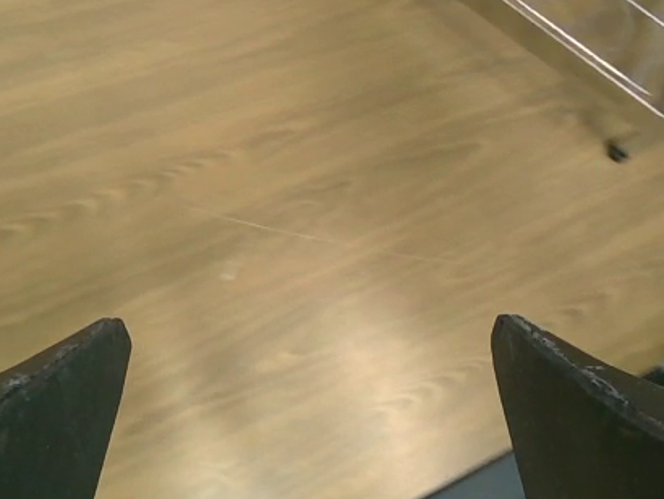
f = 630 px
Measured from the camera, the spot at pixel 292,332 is 48.6cm away.
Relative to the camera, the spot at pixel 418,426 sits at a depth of 49.6cm.
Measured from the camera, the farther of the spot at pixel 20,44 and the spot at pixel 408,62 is the spot at pixel 408,62.
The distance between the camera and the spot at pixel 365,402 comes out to 48.9cm.
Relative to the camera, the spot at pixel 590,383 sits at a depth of 10.0cm.
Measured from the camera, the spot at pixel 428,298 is 52.4cm away.
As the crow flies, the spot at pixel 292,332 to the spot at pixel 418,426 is 12.4cm.
